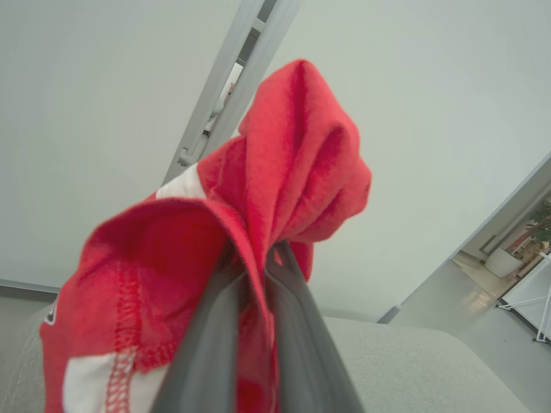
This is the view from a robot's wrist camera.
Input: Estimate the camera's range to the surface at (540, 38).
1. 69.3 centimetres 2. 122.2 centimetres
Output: 1
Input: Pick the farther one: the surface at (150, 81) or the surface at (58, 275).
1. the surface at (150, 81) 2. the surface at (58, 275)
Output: 2
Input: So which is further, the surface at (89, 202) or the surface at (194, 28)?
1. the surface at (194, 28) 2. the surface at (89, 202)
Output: 2
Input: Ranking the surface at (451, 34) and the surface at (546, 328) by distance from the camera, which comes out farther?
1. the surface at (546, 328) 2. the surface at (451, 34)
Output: 1
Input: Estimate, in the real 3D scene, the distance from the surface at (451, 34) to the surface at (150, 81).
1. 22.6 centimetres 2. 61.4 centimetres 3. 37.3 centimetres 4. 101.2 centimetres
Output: 2
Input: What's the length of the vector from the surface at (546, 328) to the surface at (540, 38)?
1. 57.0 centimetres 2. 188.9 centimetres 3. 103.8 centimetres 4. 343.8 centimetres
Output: 4
